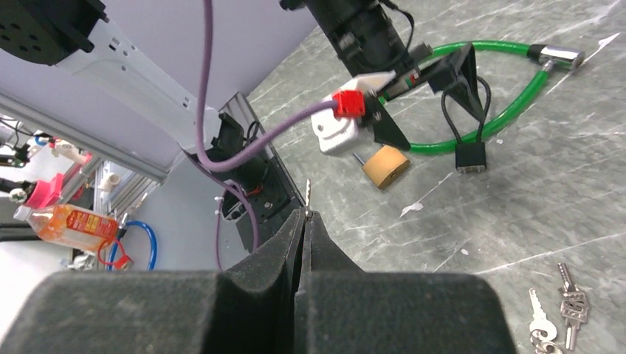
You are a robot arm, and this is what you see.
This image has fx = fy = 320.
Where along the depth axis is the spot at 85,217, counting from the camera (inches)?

30.4

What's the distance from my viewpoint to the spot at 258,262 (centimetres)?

8.4

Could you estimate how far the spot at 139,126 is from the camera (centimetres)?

74.1

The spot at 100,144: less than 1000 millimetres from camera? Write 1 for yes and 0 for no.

1

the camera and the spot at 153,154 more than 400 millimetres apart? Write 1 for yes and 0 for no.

1

